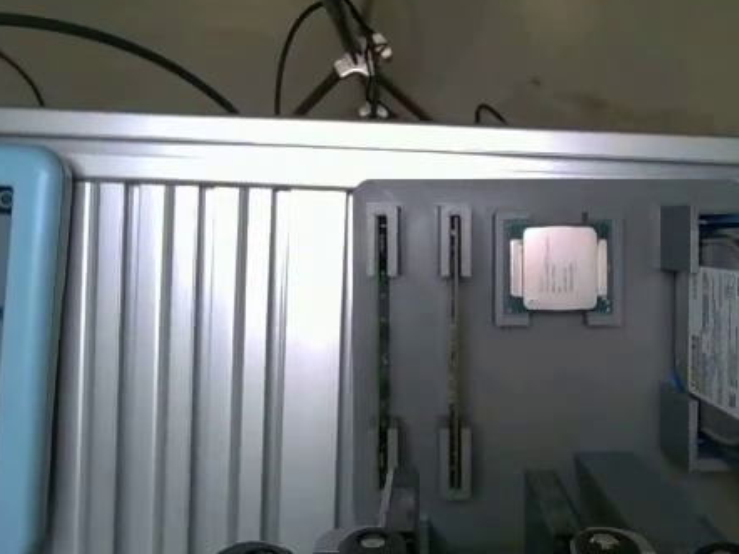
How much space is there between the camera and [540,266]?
1.069 feet

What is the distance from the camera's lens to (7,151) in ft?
1.077

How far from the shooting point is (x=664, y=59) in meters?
1.141

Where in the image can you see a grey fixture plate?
[554, 400]

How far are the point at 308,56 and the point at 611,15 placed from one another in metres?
0.556

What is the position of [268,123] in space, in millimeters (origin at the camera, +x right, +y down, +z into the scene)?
(-53, -82, 352)

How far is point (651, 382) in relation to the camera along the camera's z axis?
33.9cm

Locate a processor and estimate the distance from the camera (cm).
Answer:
(560, 270), 32.5 cm

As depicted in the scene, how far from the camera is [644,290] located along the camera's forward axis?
33.6 cm

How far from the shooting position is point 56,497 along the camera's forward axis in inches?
14.52

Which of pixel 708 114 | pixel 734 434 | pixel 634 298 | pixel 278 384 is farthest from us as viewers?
pixel 708 114

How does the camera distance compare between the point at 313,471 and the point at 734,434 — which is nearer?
the point at 734,434

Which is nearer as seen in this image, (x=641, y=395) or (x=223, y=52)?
(x=641, y=395)

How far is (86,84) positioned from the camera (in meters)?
1.199

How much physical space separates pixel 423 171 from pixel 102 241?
6.88 inches

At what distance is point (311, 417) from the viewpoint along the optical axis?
1.180ft

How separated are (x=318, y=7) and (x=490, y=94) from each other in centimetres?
34.4

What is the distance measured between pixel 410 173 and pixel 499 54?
904mm

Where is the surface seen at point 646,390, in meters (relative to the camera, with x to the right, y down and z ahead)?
(0.146, 0.060, 0.340)
